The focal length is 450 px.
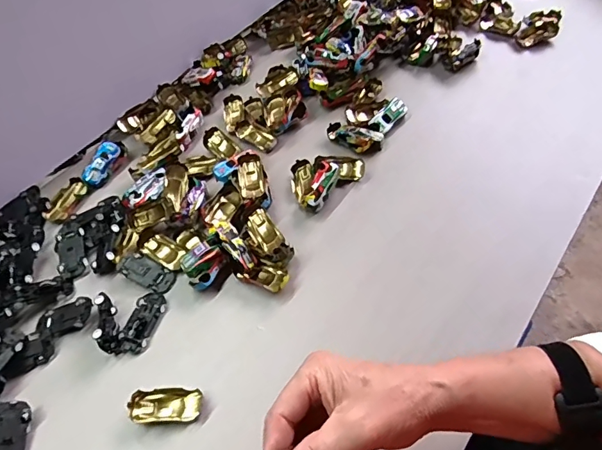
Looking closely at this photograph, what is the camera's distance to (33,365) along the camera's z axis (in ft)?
1.563

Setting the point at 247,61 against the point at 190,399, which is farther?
the point at 247,61

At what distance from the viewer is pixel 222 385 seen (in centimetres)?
44.2

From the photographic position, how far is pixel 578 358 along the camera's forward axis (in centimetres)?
30.8

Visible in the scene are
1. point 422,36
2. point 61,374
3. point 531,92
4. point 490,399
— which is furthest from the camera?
point 422,36

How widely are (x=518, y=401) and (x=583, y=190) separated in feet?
1.100

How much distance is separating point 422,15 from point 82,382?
0.663 meters

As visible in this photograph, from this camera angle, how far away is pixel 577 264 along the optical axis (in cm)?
121.4

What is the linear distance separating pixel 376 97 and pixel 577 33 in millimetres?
512

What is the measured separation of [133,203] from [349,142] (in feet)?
0.914

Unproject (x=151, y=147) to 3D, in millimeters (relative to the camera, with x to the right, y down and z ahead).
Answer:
(-204, -107, 629)

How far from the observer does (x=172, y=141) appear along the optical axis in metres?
0.623

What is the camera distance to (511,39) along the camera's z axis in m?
0.660

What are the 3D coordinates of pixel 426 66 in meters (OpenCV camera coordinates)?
(0.187, -0.238, 0.656)

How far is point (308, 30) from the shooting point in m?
0.736

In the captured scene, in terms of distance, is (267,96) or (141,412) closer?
(141,412)

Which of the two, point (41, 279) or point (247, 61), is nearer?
point (41, 279)

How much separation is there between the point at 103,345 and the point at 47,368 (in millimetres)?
68

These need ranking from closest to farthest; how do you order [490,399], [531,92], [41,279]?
[490,399] → [41,279] → [531,92]

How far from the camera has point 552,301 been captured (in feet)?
3.818

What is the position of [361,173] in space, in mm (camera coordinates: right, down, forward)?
(74, -63, 547)

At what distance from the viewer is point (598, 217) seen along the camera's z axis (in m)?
1.297

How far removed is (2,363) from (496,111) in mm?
644
